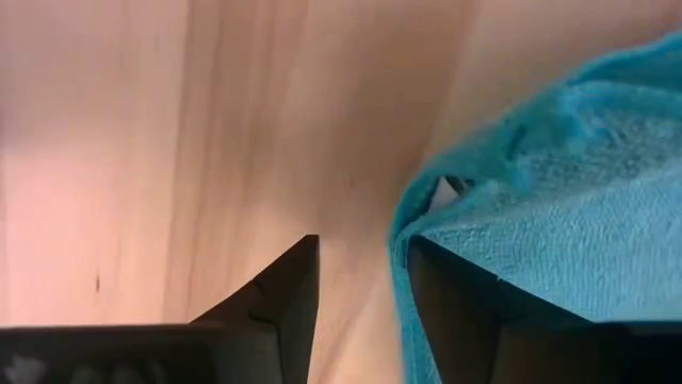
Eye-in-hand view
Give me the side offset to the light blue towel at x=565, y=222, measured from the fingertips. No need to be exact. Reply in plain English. The lateral move that lines the hand up with the light blue towel at x=565, y=222 is 6 centimeters right.
